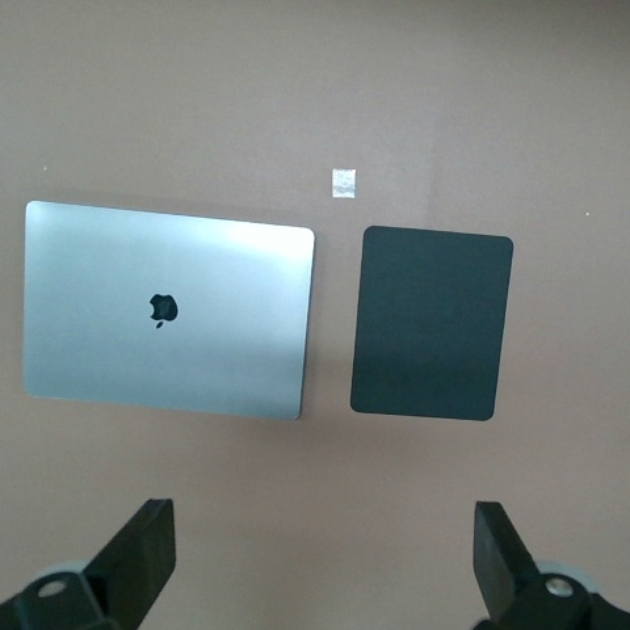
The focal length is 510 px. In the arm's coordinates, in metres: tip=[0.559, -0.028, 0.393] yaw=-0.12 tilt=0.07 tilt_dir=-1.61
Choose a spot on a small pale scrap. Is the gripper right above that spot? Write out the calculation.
Small pale scrap: at (343, 176)
Where the gripper would land: (345, 319)
Gap right in the picture ≈ 0.002 m
Gap up in the picture ≈ 0.152 m
Picture right, in the arm's axes = (cos(yaw), sin(yaw)) = (cos(-0.12), sin(-0.12)) = (0.993, -0.120)
Picture up, in the arm's axes = (-sin(yaw), cos(yaw)) = (0.120, 0.993)
Move = gap right × picture right + gap up × picture up = 0.002 × (0.993, -0.120) + 0.152 × (0.120, 0.993) = (0.020, 0.151) m
Target = tip + move = (0.559, -0.028) + (0.020, 0.151) = (0.579, 0.123) m
Length of the move = √(0.020² + 0.151²) = 0.152 m
Lined up (within 0.02 m)? 0.152 ≥ 0.02, so no
